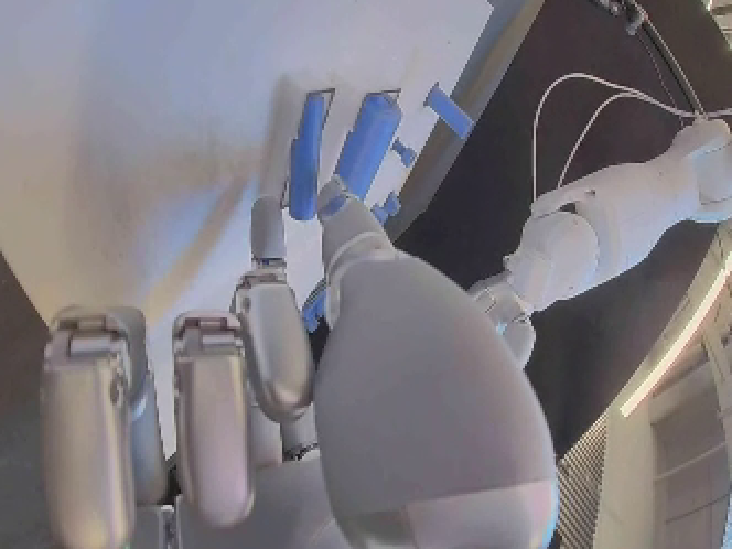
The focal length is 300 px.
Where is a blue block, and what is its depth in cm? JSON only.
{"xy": [373, 128], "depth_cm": 13.7}
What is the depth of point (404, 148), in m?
0.230
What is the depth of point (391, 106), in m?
0.137
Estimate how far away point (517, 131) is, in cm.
57.2
